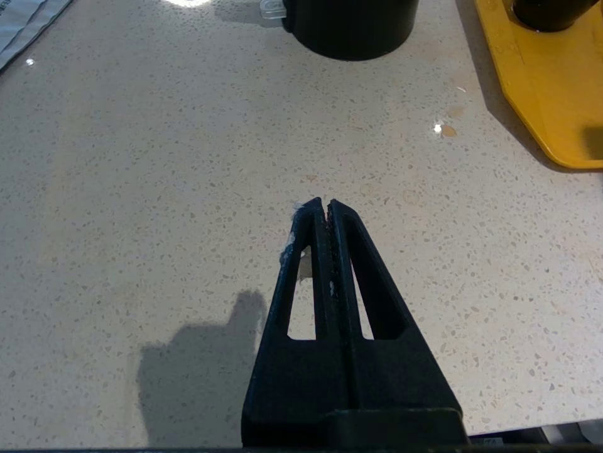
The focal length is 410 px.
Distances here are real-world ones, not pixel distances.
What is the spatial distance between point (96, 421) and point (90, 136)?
0.245 meters

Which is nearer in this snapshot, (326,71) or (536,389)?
(536,389)

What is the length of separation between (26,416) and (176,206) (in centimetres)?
18.5

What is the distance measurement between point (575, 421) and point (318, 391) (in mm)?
295

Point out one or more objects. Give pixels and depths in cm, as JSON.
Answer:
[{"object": "tray", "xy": [576, 107], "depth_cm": 38.7}]

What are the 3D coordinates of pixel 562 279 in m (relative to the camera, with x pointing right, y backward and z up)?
(0.203, -0.318, -0.041)

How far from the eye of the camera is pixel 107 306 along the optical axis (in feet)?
0.991

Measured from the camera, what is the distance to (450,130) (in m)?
0.377

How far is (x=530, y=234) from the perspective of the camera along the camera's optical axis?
334mm

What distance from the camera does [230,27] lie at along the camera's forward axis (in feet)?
1.408

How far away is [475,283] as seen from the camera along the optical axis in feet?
1.035

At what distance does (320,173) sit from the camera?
0.355 metres

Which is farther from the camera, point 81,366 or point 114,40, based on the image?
point 114,40

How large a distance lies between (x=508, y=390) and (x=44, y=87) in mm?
484

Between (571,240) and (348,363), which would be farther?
(571,240)

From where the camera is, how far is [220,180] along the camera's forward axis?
0.350 m

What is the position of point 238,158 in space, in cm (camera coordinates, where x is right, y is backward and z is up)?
(-5.7, -36.0, 6.0)

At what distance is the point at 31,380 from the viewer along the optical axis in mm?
279
